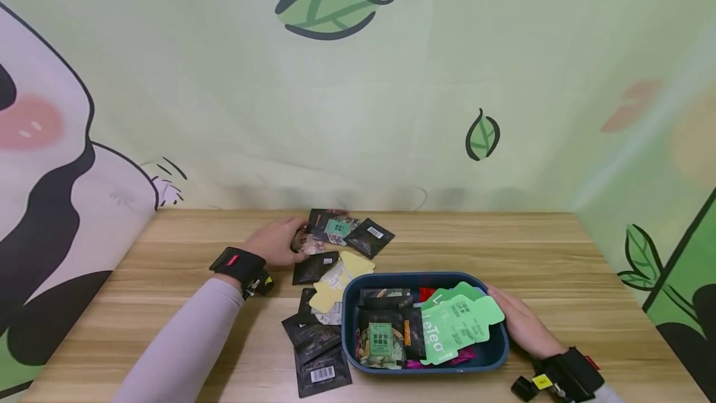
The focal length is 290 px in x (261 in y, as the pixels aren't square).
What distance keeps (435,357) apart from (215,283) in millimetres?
345

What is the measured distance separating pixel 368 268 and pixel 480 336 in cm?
23.4

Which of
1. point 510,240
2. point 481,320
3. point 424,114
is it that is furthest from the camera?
point 510,240

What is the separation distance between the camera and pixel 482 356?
445mm

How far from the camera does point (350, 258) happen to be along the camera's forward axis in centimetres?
59.6

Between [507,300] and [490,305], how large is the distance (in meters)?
0.033

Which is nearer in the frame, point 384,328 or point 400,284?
point 384,328

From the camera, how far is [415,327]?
0.440 m

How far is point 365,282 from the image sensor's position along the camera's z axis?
51.6cm

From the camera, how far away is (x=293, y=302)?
20.69 inches

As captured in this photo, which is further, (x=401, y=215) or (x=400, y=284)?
(x=401, y=215)

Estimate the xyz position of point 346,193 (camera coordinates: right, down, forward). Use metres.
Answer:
(-0.038, -0.020, 0.661)

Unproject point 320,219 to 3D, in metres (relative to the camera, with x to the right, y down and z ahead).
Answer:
(-0.094, 0.044, 0.654)

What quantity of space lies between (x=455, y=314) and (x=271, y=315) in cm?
31.1

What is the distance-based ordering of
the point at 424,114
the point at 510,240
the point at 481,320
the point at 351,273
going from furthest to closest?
the point at 510,240, the point at 351,273, the point at 424,114, the point at 481,320

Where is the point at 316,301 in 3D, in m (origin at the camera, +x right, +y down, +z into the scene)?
(-0.083, 0.201, 0.523)

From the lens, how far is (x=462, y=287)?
488 mm

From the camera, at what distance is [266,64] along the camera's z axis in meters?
0.469

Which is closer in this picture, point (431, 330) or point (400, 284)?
point (431, 330)

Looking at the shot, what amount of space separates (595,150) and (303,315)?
62.5 cm

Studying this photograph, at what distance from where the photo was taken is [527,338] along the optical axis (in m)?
0.419

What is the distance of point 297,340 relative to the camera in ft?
1.531

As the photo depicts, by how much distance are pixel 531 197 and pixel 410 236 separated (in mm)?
286
